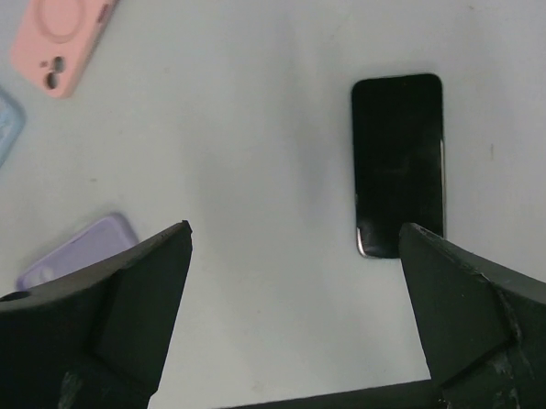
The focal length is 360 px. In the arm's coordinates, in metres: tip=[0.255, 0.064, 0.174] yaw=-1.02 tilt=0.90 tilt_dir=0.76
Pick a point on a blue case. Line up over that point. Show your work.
Blue case: pixel (11, 116)
Going straight down, the gripper lands at: (343, 207)
Gap right in the picture ≈ -0.342 m
Gap up in the picture ≈ 0.093 m
Picture right, in the arm's axes = (cos(yaw), sin(yaw)) = (cos(-1.02), sin(-1.02)) = (0.523, -0.852)
Picture up, in the arm's axes = (-sin(yaw), cos(yaw)) = (0.852, 0.523)
Move = gap right × picture right + gap up × picture up = -0.342 × (0.523, -0.852) + 0.093 × (0.852, 0.523) = (-0.100, 0.340) m
New position = tip + move = (0.255, 0.064) + (-0.100, 0.340) = (0.155, 0.404) m
Length of the move = √((-0.100)² + 0.340²) = 0.354 m
Lined up before the move (within 0.02 m)? 0.354 ≥ 0.02, so no
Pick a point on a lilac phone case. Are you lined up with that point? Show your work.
Lilac phone case: pixel (108, 237)
Going straight down, the gripper lands at: (343, 207)
Gap right in the picture ≈ -0.234 m
Gap up in the picture ≈ -0.031 m
Picture right, in the arm's axes = (cos(yaw), sin(yaw)) = (cos(-1.02), sin(-1.02)) = (0.523, -0.852)
Picture up, in the arm's axes = (-sin(yaw), cos(yaw)) = (0.852, 0.523)
Move = gap right × picture right + gap up × picture up = -0.234 × (0.523, -0.852) + (-0.031) × (0.852, 0.523) = (-0.149, 0.183) m
New position = tip + move = (0.255, 0.064) + (-0.149, 0.183) = (0.106, 0.247) m
Length of the move = √((-0.149)² + 0.183²) = 0.236 m
Lined up (within 0.02 m)? 0.236 ≥ 0.02, so no
